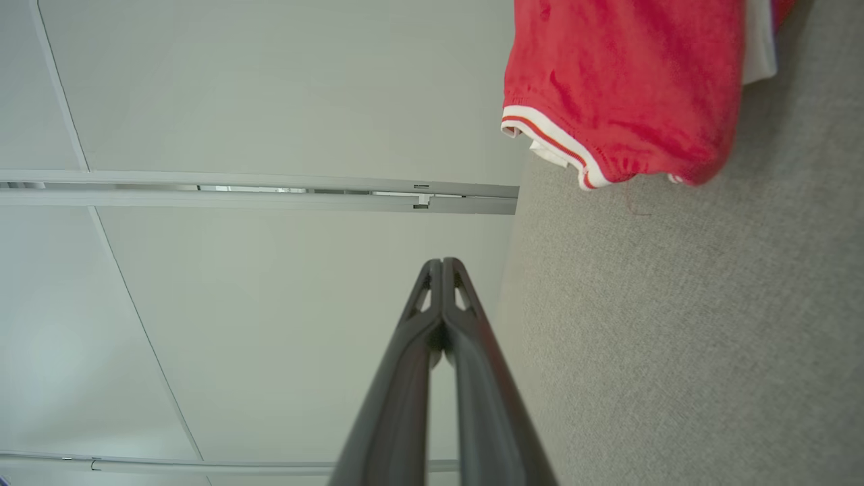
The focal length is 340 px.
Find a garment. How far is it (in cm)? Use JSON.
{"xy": [628, 88], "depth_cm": 12.4}
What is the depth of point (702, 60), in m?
0.103
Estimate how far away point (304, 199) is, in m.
0.448
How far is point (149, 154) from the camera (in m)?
0.412
